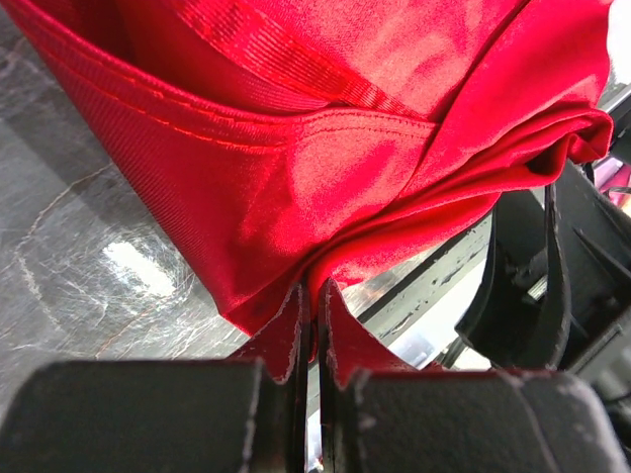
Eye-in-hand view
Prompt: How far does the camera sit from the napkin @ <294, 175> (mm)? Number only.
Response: 121

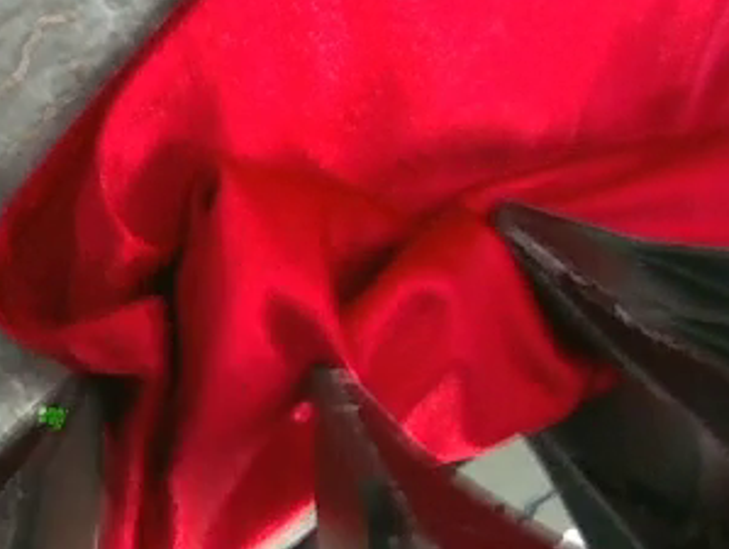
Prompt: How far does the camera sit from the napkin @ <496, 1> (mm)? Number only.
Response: 173

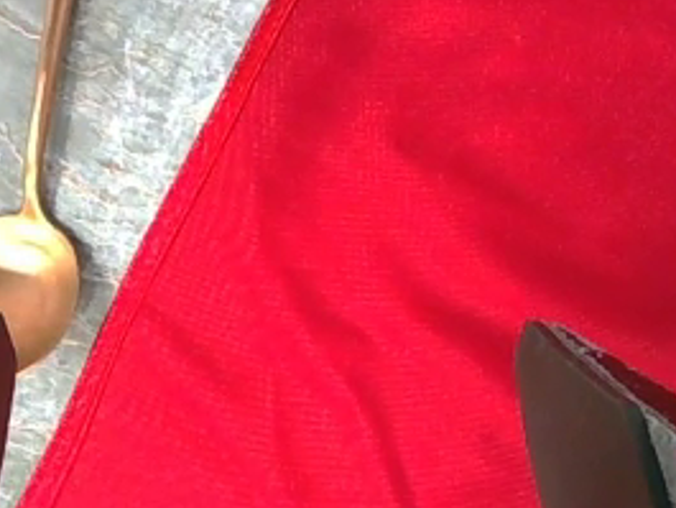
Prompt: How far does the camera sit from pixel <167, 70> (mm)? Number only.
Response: 277

